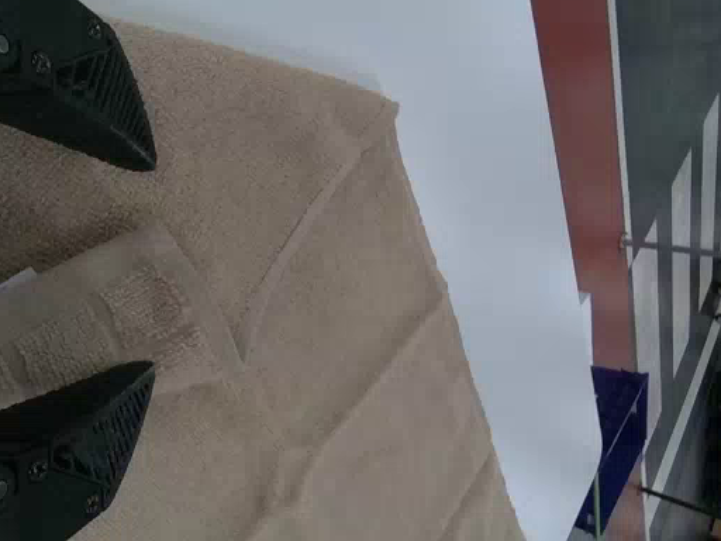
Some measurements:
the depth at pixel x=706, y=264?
222.5 inches
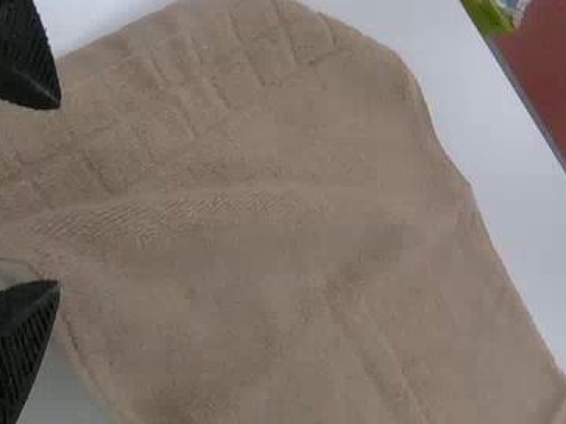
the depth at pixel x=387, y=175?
16.7 inches
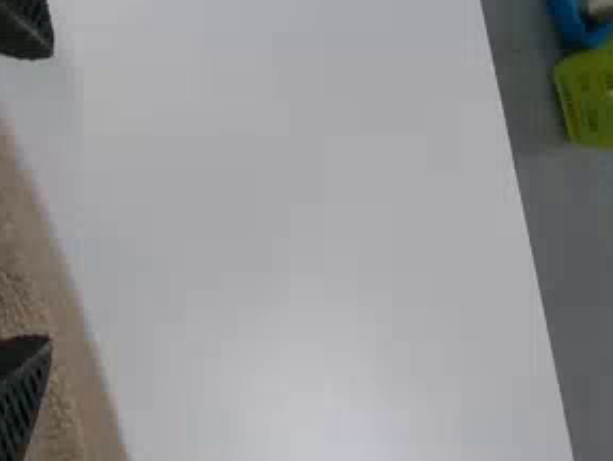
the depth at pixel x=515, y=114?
69.5 inches
